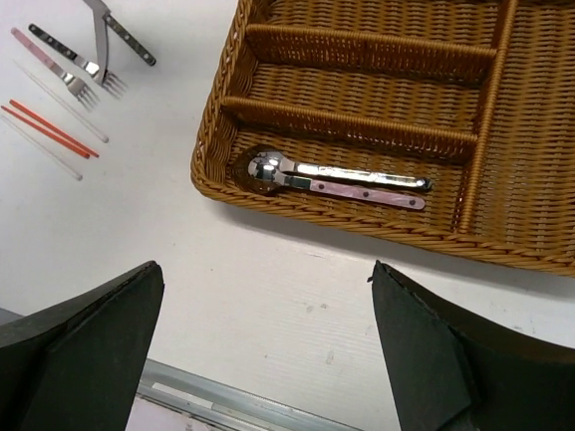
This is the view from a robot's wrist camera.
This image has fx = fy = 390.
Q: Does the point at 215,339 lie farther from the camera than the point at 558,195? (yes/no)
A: yes
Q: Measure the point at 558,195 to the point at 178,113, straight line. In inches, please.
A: 16.7
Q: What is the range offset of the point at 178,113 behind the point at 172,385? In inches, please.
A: 2.8
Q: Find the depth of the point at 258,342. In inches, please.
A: 16.1
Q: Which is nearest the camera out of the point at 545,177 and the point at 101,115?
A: point at 545,177
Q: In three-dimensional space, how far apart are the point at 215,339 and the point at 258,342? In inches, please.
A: 1.9
